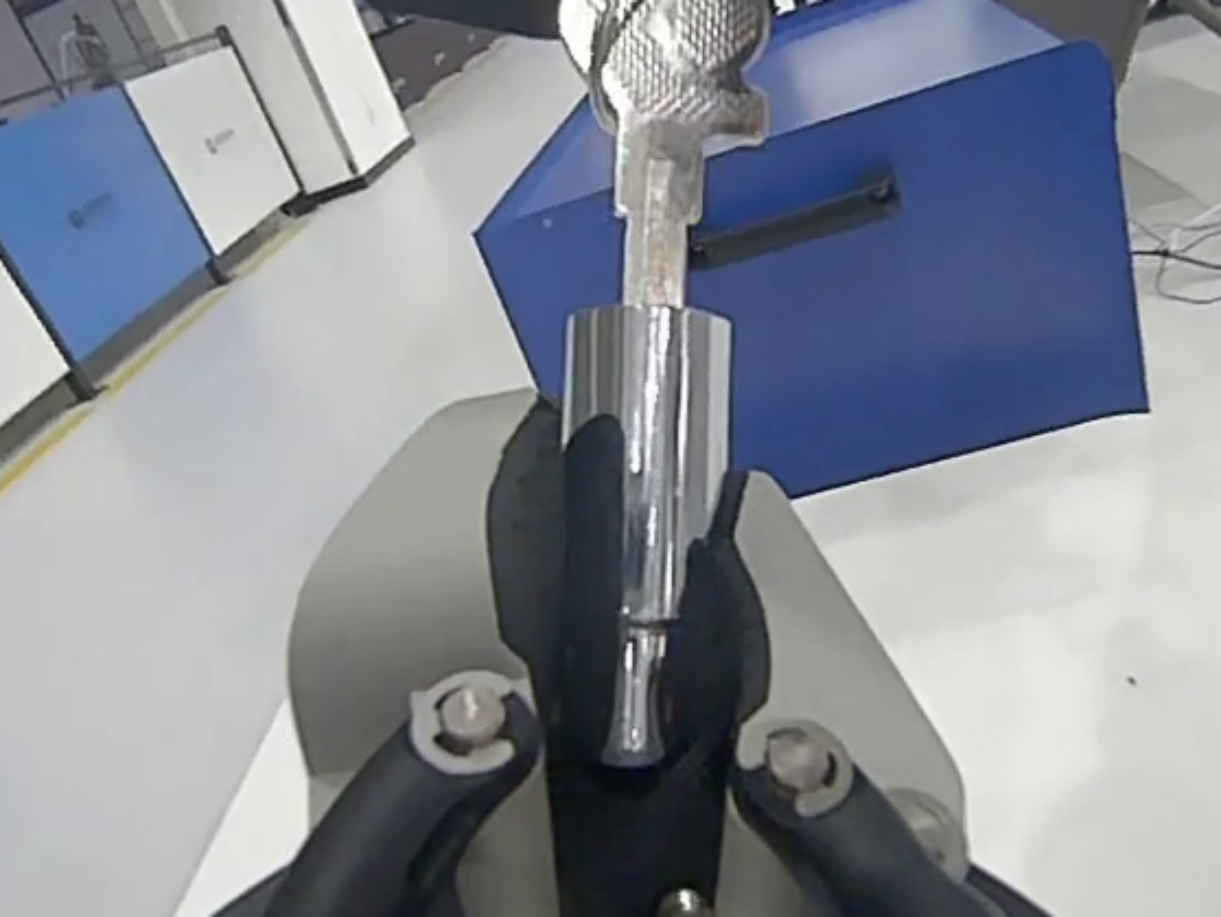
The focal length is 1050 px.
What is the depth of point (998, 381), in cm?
70.7
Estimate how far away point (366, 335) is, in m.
3.682
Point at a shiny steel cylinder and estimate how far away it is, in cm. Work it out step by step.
Location: (640, 364)
Opposite edges: (647, 307), (647, 762)
Apparent size = 762 − 307 = 455 px
Actual size ≈ 4.8 cm
Distance = focal length × actual size ÷ apparent size = 1050 × 4.8 ÷ 455 = 11.1 cm
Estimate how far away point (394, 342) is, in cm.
346.5
